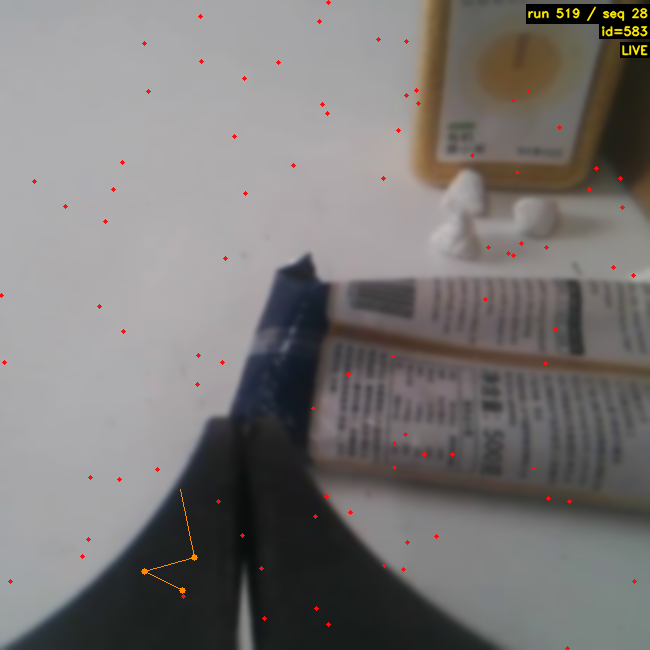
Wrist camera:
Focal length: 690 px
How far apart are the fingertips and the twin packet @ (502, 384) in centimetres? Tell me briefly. About 12.6 cm straight-line.
